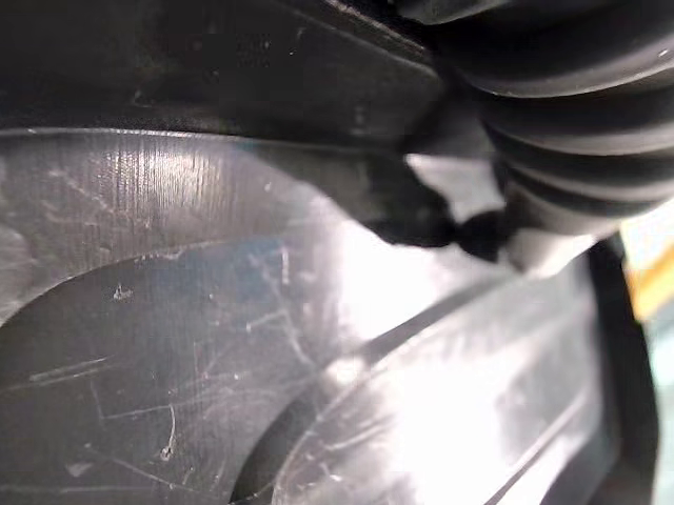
The depth at the spot at pixel (390, 59) is 3.1 inches.
The distance from the spot at pixel (390, 59) to the spot at pixel (568, 85) is 1.5 inches.
The spot at pixel (550, 126) lies at a distance from the spot at pixel (222, 184) of about 3.1 inches.
The real-world distance between the spot at pixel (65, 167) and the spot at pixel (10, 162) is approximately 0.4 inches.
In camera coordinates, the spot at pixel (65, 167) has a depth of 2.9 inches.
